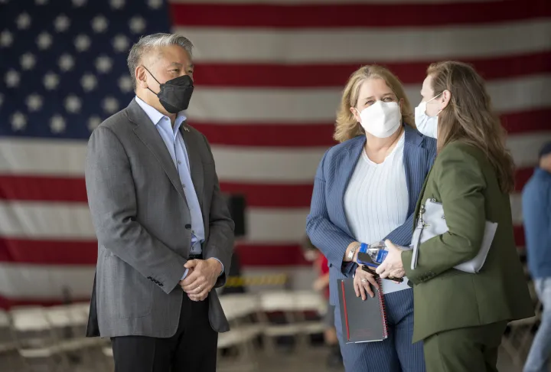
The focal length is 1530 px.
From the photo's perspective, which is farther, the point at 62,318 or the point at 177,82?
the point at 62,318

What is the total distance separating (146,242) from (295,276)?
11603 millimetres

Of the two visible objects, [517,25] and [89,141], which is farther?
[517,25]

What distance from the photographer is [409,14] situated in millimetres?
16312

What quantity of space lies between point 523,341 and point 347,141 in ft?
27.1

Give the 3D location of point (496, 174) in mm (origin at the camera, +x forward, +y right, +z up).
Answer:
(4734, 682, 37)

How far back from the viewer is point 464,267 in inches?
181

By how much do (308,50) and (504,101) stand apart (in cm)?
217

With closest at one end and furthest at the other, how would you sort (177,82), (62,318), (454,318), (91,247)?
1. (454,318)
2. (177,82)
3. (62,318)
4. (91,247)

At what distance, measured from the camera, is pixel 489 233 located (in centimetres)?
461

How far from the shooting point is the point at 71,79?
1573 centimetres

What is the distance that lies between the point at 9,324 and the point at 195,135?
787cm

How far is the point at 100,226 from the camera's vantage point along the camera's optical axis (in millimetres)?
5090

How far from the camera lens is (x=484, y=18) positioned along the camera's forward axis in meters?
16.3

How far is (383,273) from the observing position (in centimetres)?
501

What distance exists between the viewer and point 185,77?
549cm

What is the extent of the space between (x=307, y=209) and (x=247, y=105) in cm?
128

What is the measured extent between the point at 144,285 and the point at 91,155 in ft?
1.56

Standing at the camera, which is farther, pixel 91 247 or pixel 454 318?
pixel 91 247

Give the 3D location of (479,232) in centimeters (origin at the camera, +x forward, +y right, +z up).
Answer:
(451, 60, -14)

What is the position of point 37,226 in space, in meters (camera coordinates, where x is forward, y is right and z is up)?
(15.50, -2.41, -0.41)

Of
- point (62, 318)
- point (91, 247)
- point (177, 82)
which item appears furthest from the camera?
point (91, 247)

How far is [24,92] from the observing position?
1560 cm
